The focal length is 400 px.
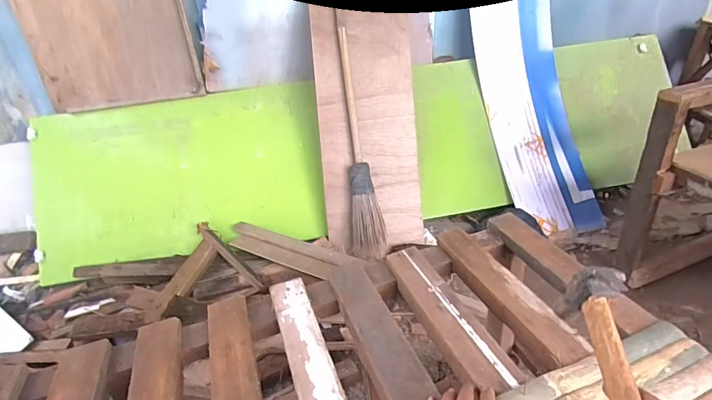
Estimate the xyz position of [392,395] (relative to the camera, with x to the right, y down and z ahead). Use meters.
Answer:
(0.045, 0.238, 0.492)

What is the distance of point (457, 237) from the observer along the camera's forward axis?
743 millimetres

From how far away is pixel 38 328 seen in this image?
4.081 feet

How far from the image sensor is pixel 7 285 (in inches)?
53.28

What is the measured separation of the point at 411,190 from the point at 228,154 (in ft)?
2.15

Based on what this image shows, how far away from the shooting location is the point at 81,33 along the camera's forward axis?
1.34m

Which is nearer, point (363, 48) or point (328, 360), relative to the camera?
point (328, 360)

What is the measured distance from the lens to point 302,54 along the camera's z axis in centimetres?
149.2

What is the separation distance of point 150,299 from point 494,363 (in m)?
0.94

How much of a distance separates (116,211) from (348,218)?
2.597 feet

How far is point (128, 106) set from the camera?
4.697 ft

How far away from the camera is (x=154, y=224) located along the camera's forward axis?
1.34 metres

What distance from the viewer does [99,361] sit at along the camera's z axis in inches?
22.42

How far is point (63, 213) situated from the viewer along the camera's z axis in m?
1.36

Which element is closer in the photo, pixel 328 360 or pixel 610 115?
pixel 328 360

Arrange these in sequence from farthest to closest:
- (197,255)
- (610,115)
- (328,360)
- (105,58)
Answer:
1. (610,115)
2. (105,58)
3. (197,255)
4. (328,360)

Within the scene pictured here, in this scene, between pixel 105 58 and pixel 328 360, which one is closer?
pixel 328 360

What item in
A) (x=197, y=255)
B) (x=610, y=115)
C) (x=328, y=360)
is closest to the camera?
(x=328, y=360)

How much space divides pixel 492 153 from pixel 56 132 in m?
1.54

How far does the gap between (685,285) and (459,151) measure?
2.592ft

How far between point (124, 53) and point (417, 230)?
3.843ft

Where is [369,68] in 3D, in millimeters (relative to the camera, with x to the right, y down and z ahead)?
(44, -432, 1329)

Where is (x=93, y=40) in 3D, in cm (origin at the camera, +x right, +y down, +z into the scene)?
(-88.2, -53.6, 135.8)
